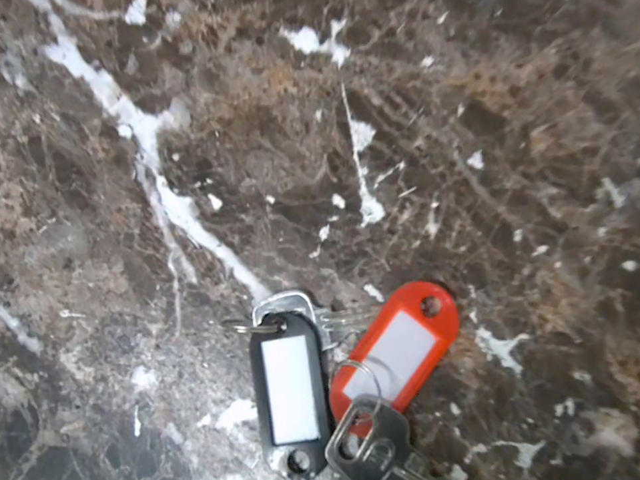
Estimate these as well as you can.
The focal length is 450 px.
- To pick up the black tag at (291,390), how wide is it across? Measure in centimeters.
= 2.2
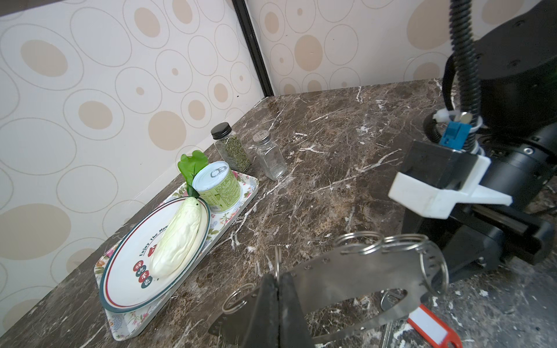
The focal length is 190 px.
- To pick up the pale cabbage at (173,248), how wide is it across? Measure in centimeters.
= 4.9
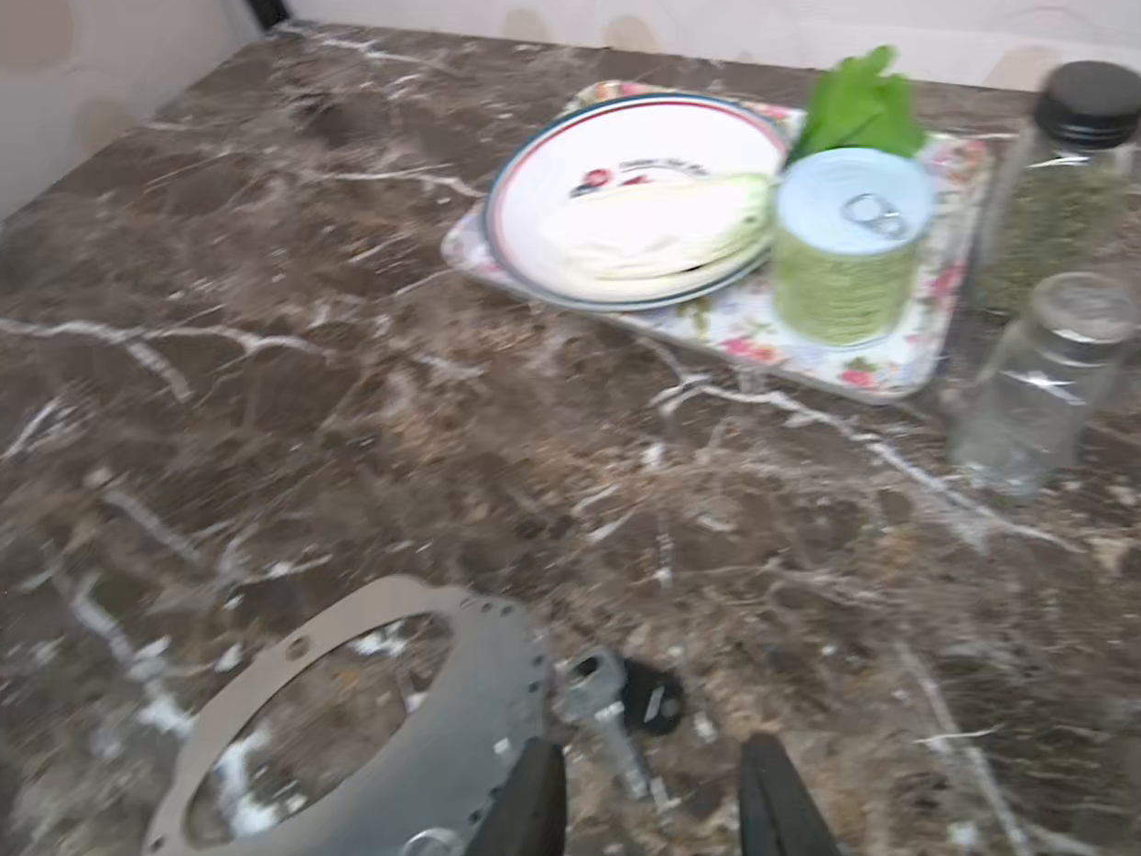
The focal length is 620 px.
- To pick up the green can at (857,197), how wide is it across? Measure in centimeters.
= 6.5
